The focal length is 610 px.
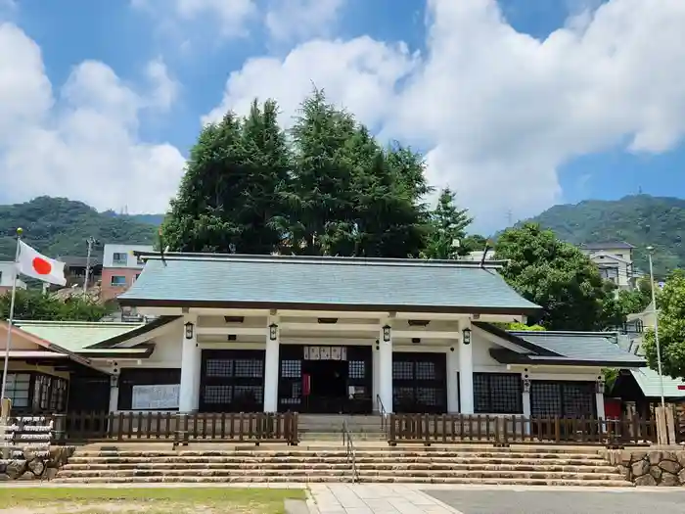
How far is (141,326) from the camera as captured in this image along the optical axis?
839 inches

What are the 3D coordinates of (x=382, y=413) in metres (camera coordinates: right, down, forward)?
(1.24, 4.88, 19.02)

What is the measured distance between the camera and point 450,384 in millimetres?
21312

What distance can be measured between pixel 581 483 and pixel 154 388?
43.4 ft

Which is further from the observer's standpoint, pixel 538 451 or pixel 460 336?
pixel 460 336

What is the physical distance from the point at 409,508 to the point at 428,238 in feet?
93.7

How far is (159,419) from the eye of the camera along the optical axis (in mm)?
16109

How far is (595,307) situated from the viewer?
3931cm

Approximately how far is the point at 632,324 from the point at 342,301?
42.3 meters

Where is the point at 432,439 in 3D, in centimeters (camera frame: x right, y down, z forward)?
(243, 494, 1655)

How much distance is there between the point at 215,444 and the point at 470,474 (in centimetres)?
651

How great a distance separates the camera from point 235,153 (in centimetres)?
3512

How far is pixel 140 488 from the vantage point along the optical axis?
12945 mm

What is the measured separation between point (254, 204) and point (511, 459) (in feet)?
76.5

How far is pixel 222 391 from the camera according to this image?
818 inches

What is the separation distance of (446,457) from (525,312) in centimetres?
574

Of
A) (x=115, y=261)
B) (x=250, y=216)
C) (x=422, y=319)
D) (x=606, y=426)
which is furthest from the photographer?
(x=115, y=261)

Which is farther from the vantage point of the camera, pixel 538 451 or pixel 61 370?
pixel 61 370

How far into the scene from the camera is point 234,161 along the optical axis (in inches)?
1390

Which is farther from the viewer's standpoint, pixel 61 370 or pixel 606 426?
pixel 61 370

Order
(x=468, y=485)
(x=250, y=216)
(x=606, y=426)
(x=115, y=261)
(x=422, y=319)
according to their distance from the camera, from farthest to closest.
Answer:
(x=115, y=261), (x=250, y=216), (x=422, y=319), (x=606, y=426), (x=468, y=485)

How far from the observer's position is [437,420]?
1652 cm

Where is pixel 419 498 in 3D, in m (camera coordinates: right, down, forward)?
(1.48, 4.65, 11.74)
